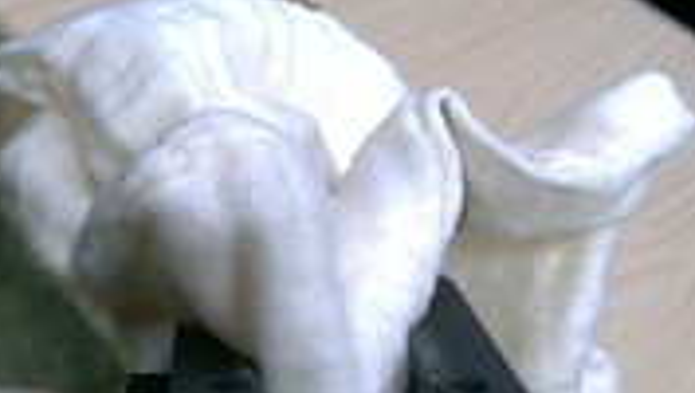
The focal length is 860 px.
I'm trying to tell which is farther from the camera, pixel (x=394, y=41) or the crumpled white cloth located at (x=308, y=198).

Pixel (x=394, y=41).

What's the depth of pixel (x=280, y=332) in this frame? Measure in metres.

0.083 m.

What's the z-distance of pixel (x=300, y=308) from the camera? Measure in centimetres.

8.3 cm.

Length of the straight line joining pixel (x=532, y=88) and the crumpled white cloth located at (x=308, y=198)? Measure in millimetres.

471 mm.

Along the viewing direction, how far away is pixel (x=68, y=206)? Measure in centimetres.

9.9 cm.

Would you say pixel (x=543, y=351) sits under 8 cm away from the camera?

No.

